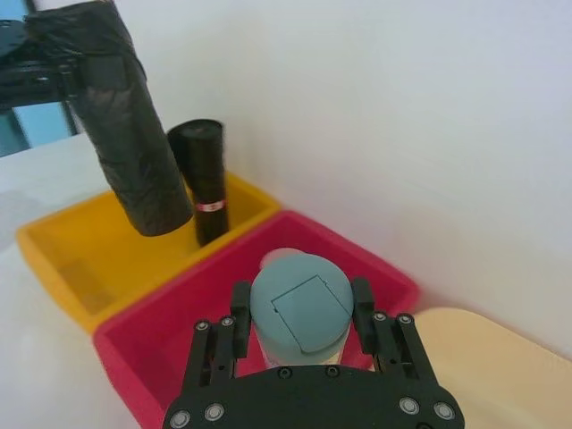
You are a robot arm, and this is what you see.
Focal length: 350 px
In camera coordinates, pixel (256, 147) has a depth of 0.424m.
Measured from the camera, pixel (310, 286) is 0.166m away.
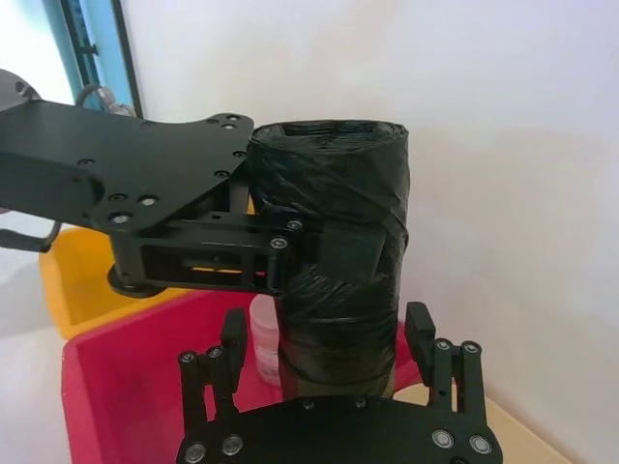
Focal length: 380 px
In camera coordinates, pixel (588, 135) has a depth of 0.177m.
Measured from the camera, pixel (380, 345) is 0.139m away.
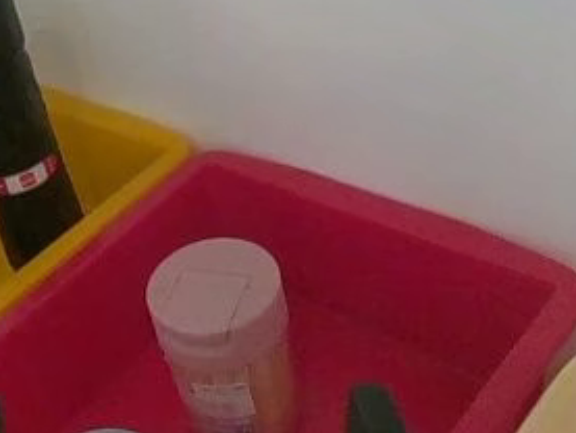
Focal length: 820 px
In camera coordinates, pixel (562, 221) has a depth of 0.307m.
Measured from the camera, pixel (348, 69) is 0.324m away.
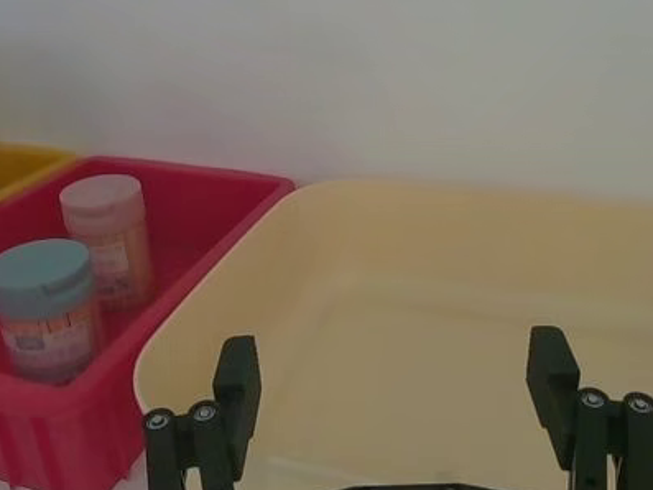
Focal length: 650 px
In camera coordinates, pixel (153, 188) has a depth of 0.494m.
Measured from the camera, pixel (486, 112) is 0.399m away.
